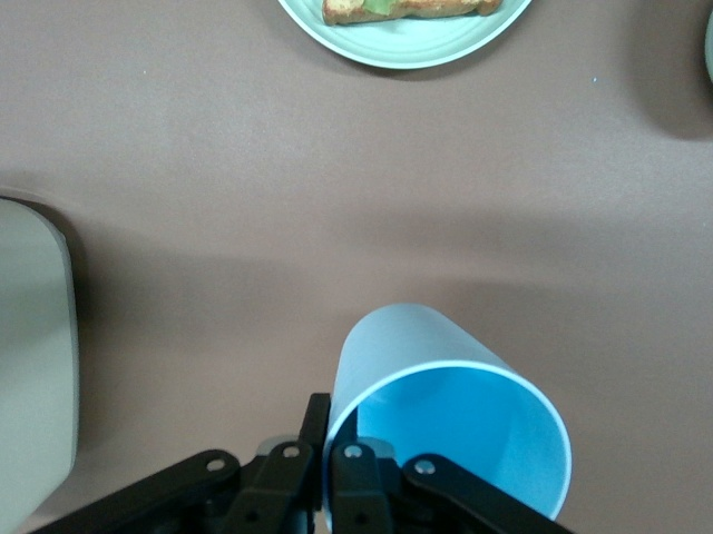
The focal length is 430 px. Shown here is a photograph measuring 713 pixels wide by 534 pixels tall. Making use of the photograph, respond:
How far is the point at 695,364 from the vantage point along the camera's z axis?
1.150 feet

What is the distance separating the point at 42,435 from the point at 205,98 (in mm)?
274

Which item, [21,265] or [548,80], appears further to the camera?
[548,80]

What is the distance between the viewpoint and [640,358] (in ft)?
1.15

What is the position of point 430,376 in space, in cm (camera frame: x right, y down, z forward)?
(3.9, 5.8, 23.9)

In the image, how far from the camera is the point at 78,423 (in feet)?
1.23

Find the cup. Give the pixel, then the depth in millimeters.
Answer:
(446, 417), 216 millimeters

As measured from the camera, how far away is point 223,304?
0.35 meters

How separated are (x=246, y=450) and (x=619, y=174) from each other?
376mm

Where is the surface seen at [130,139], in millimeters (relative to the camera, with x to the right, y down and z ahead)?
(-171, -99, 320)

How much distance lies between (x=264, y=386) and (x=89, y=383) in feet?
0.49

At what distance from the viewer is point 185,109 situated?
1.033 ft

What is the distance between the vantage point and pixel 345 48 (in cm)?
29.0

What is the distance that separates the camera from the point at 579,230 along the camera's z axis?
32.9cm

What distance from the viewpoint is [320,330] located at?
35.1 centimetres

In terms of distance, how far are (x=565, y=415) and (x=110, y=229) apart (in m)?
0.40

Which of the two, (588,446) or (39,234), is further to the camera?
(588,446)
